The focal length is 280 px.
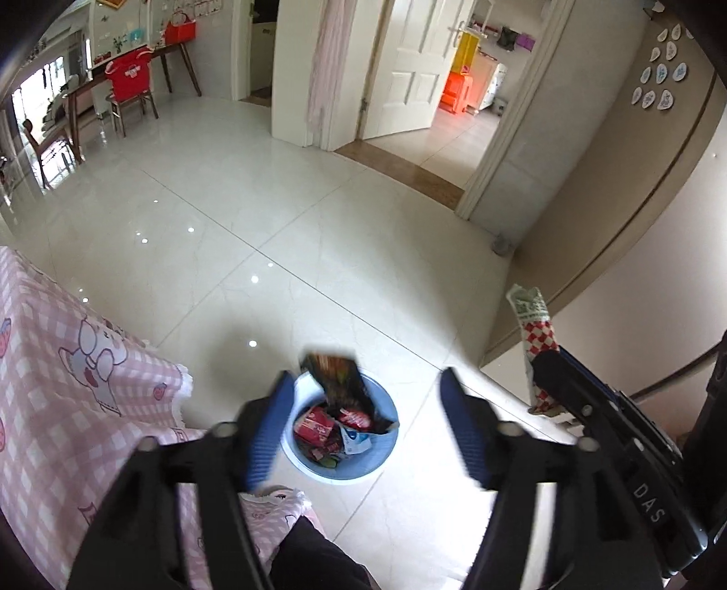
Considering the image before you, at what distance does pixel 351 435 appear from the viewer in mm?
621

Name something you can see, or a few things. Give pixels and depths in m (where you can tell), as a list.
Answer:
- open white door [409,68]: 1.280 m
- red-covered chair [130,84]
- dark brown wrapper [339,381]
- light blue bin [382,455]: 0.503 m
- pink checked tablecloth [77,395]

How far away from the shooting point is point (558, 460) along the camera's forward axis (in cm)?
6.1

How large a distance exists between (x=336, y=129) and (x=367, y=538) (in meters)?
1.80

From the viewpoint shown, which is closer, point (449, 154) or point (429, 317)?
point (429, 317)

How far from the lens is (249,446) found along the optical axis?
0.241ft

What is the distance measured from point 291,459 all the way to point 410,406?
439mm

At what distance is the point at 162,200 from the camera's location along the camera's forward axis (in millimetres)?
1040

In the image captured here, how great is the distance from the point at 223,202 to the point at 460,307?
1102mm

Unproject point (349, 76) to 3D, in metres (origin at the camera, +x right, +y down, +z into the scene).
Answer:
(-0.088, -1.155, 1.073)

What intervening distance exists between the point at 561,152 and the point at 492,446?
4.073 ft

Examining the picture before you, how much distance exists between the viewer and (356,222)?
1142 millimetres

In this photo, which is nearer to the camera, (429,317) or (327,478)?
(327,478)

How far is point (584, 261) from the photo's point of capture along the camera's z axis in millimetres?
518

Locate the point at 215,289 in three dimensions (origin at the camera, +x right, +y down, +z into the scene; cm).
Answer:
(-51.6, -4.9, 86.2)

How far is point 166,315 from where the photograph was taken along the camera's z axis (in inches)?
30.45

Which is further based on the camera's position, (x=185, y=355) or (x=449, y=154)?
(x=449, y=154)

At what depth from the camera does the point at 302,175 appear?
1.27m
